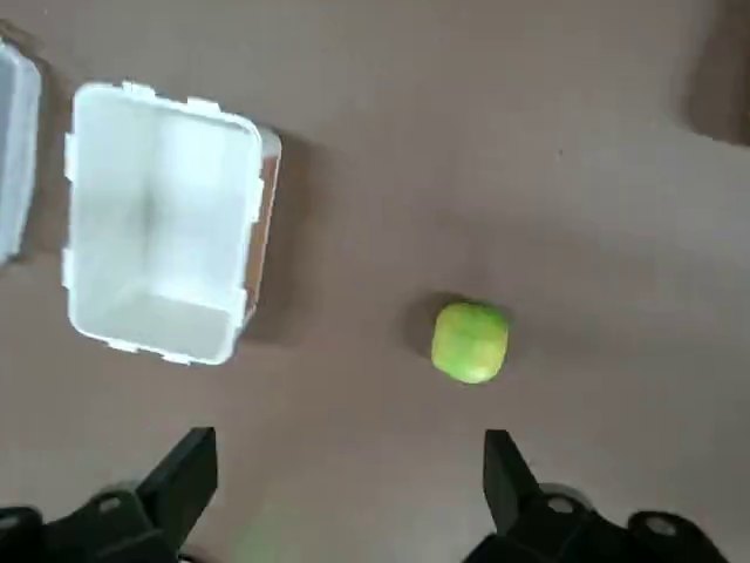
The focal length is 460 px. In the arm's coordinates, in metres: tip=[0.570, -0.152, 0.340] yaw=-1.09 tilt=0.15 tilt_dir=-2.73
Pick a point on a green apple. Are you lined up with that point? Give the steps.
Green apple: pixel (469, 340)
Where the gripper would land: (377, 246)
Offset right in the picture ≈ 0.089 m
Offset up in the picture ≈ -0.079 m
Picture right, in the arm's axes = (cos(yaw), sin(yaw)) = (cos(-1.09), sin(-1.09)) = (0.462, -0.887)
Picture up, in the arm's axes = (-sin(yaw), cos(yaw)) = (0.887, 0.462)
Move = offset right × picture right + offset up × picture up = 0.089 × (0.462, -0.887) + (-0.079) × (0.887, 0.462) = (-0.029, -0.115) m
New position = tip + move = (0.570, -0.152) + (-0.029, -0.115) = (0.541, -0.267) m
Distance to move = √((-0.029)² + (-0.115)²) = 0.119 m
Lined up (within 0.02 m)? 0.119 ≥ 0.02, so no
